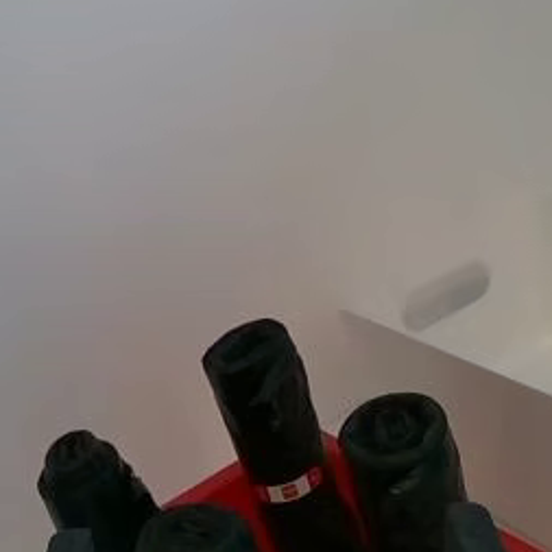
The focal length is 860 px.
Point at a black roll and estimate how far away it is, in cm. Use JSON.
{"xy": [254, 367], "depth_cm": 39.1}
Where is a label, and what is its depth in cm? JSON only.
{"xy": [291, 492], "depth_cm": 41.4}
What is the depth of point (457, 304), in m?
0.603
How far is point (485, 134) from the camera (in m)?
0.652
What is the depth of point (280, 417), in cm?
39.3
